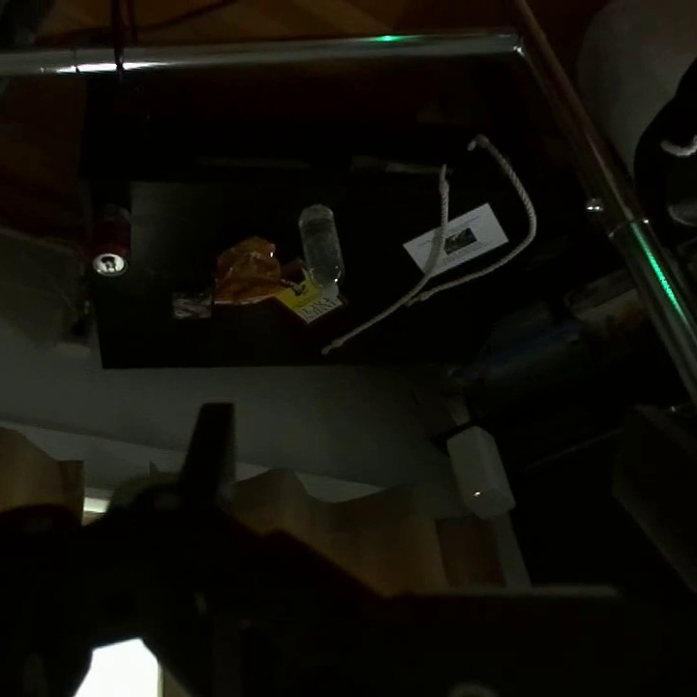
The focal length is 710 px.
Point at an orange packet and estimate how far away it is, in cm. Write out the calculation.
Location: (246, 272)
Opposite edges: (214, 278), (279, 262)
Apparent span = √((279 - 214)² + (278 - 262)²) = 67 px
Physical span ≈ 12.5 cm
Depth = focal length × physical span / apparent span = 710 × 12.5 / 67 = 132.5 cm
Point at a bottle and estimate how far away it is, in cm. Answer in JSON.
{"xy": [321, 242], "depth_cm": 124.9}
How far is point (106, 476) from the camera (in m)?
1.43
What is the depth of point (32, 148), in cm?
161.4
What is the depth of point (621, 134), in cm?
148.1
